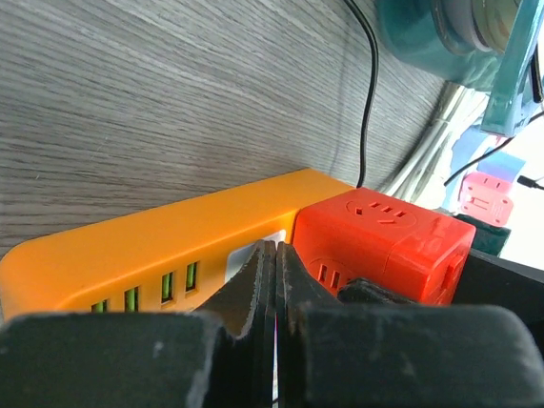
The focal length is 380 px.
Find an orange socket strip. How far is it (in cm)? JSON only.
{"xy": [160, 258], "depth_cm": 11.0}
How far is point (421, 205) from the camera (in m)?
0.329
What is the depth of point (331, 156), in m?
0.230
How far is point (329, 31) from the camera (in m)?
0.181
